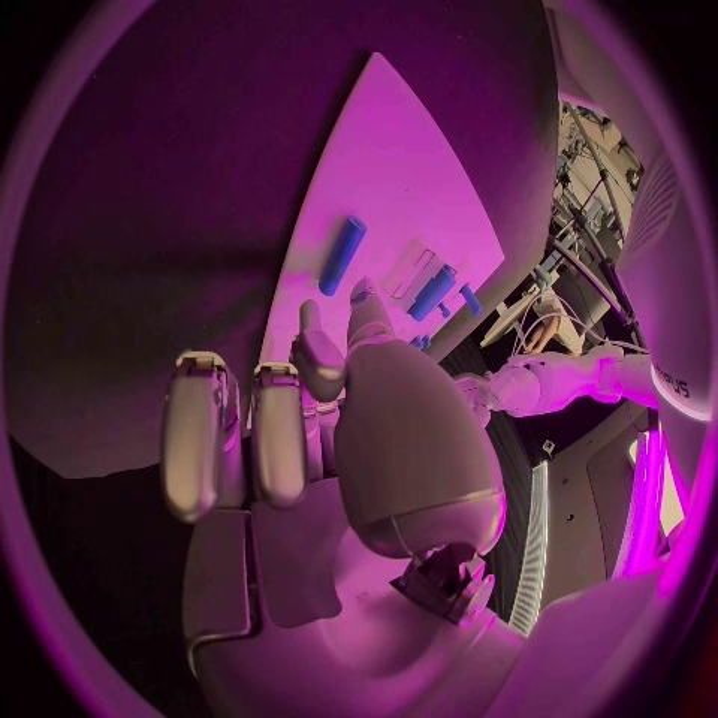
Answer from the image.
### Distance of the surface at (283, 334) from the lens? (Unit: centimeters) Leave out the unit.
17.6

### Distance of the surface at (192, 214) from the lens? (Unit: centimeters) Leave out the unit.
7.2

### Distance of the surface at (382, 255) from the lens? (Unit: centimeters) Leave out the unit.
16.1

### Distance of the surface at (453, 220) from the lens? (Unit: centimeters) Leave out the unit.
16.6

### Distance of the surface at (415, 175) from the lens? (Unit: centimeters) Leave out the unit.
11.4

